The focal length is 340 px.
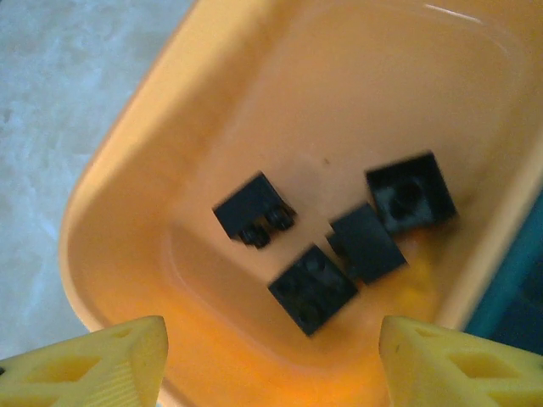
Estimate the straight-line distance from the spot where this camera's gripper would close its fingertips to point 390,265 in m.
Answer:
0.066

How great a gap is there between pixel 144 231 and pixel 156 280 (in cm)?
2.9

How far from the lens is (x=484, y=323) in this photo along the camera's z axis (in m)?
0.146

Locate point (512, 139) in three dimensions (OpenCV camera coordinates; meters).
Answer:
(0.101, -0.028, 0.139)

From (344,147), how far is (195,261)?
4.28 inches

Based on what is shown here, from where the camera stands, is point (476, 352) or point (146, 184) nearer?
point (476, 352)

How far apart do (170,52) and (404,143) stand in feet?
0.422

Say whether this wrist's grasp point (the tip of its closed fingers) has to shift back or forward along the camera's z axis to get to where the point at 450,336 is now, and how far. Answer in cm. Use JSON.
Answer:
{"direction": "back", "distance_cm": 1.7}

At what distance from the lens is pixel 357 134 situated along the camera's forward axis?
18.7 centimetres

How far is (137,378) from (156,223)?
13.5 cm

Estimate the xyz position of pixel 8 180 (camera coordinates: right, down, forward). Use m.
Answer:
(-0.216, -0.022, 0.271)

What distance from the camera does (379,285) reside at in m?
0.164

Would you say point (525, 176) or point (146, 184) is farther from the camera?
point (146, 184)

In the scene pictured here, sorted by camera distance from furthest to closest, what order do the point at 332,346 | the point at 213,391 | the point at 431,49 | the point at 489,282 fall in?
the point at 431,49
the point at 332,346
the point at 213,391
the point at 489,282

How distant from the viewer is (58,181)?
25.3 centimetres

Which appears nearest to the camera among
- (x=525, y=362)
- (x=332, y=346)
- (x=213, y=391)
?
(x=525, y=362)

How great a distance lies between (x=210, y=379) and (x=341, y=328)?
67mm

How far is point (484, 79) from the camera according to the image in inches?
6.75

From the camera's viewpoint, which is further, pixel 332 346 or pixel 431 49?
pixel 431 49

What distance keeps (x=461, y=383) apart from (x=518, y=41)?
180mm

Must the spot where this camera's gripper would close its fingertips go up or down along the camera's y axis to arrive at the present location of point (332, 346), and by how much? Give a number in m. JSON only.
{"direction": "down", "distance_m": 0.034}

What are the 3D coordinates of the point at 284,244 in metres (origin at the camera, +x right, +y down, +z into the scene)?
(0.007, 0.021, 0.184)

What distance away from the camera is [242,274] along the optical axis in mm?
187

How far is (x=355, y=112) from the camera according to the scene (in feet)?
0.624

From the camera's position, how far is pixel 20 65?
305 mm

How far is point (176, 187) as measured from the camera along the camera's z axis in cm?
20.5

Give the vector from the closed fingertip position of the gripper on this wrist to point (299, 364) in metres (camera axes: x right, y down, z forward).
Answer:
(0.013, 0.044, 0.073)
